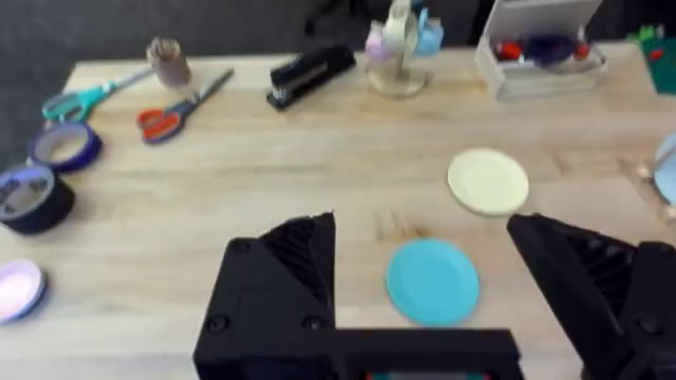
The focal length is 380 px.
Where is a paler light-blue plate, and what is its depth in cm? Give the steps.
Position in the image: (430, 276)
Edge pixels: (386, 282), (479, 282)
Size in pixels = 479 - 386 = 93 px
True size ~ 11.6 cm
Depth = focal length * true size / size in pixels = 380 * 11.6 / 93 = 47.4 cm
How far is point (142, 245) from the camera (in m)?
0.532
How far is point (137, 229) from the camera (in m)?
0.546
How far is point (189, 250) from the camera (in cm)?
52.6
